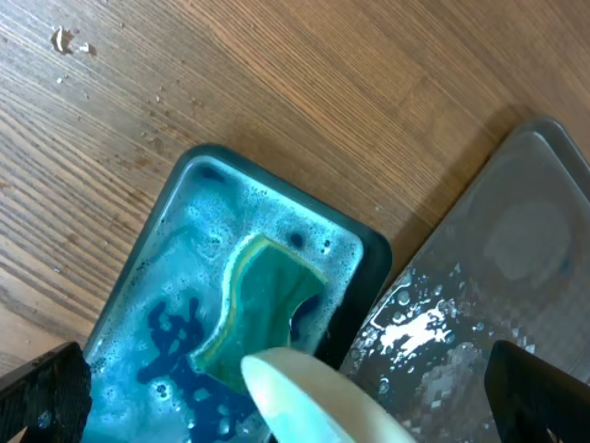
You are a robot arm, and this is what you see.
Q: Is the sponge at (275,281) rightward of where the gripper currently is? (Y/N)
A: N
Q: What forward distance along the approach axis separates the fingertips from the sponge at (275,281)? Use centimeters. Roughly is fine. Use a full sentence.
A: For the fingertips to be even with the sponge at (275,281), the arm must advance 21 centimeters.
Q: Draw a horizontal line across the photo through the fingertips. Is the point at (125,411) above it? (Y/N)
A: N.
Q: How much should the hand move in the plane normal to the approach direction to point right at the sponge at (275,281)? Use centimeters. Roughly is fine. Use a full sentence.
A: The alignment correction needed for the sponge at (275,281) in the gripper frame is 1 centimeter to the left and 12 centimeters down.
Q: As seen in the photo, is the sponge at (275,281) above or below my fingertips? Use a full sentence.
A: In the photo, the sponge at (275,281) is above the fingertips.
